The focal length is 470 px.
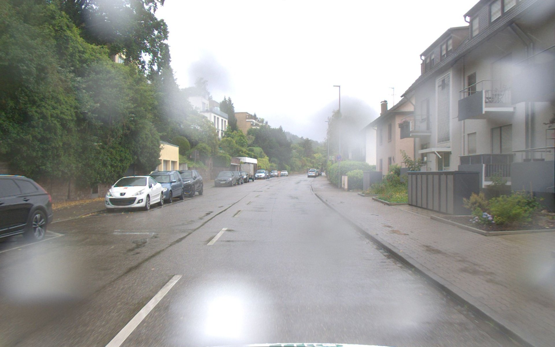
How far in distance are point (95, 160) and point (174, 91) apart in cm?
4298

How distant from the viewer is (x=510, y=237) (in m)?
10.2

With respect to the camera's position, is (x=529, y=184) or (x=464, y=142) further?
(x=464, y=142)

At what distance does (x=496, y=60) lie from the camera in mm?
20627

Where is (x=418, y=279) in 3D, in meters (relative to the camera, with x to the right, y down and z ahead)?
(2.07, 1.57, 7.05)

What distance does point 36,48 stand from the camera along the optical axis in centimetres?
1548

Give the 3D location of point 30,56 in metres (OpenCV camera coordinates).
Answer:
(-8.42, -3.65, 15.63)

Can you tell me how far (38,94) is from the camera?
18.2m

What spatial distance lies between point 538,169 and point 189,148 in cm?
4615

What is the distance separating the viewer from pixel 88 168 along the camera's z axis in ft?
78.2

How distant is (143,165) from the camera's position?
1308 inches

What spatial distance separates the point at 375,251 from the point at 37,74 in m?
13.2

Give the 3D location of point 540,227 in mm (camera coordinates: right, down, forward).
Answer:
(6191, 1305, 11202)

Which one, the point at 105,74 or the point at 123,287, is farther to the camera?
the point at 105,74

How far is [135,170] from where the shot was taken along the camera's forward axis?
109 feet

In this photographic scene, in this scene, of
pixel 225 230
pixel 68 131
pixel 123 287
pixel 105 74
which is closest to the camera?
pixel 123 287

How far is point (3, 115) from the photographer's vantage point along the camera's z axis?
16032 mm

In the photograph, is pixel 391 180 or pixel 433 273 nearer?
pixel 433 273

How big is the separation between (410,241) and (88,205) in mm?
17029

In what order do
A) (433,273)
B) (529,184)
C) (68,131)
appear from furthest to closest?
(68,131)
(529,184)
(433,273)

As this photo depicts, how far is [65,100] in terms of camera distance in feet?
67.3

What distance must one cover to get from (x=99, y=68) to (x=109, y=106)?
232 cm

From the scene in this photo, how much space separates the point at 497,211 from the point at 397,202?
348 inches
